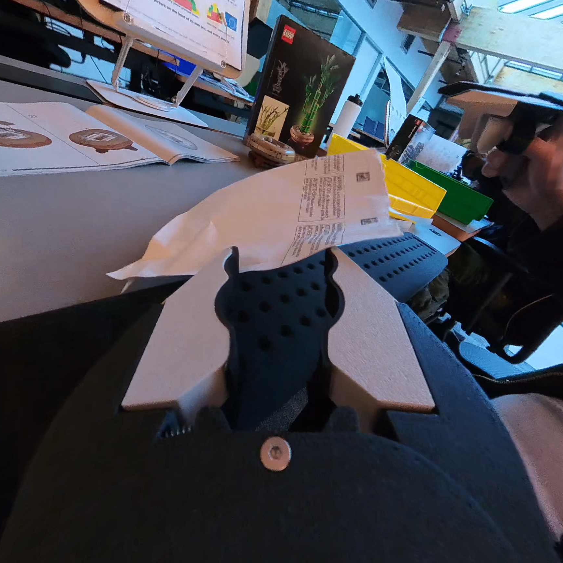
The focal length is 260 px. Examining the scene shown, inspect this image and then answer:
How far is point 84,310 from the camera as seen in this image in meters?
0.139

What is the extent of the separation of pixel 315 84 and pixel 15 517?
76.4cm

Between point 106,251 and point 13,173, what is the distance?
0.420 feet

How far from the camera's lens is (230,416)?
0.128 m

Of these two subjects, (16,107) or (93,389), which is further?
(16,107)

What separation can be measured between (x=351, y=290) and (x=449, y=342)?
5.159 feet

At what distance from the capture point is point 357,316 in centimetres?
8.7

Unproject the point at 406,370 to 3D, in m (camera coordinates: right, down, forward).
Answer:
(0.033, 0.023, 0.070)

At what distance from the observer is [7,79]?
0.397 metres

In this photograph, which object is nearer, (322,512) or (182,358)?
(322,512)

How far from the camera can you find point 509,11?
4.611 meters

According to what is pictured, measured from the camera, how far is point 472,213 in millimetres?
866

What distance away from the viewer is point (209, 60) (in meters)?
0.529

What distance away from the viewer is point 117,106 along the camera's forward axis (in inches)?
19.96

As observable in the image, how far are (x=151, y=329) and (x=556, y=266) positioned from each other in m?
0.450

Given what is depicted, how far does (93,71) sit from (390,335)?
8.725 feet

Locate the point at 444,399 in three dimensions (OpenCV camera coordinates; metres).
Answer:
(0.039, 0.028, 0.064)

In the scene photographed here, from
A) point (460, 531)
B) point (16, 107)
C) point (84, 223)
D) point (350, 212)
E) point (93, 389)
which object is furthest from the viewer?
point (16, 107)

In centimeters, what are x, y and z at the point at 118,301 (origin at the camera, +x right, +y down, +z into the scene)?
(-9.2, 1.1, 15.0)

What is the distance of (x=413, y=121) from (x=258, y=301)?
147.4 centimetres

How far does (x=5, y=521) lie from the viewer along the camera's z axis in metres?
0.080

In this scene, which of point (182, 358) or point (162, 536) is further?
point (182, 358)

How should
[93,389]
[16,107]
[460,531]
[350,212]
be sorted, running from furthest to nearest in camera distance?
[16,107]
[350,212]
[93,389]
[460,531]
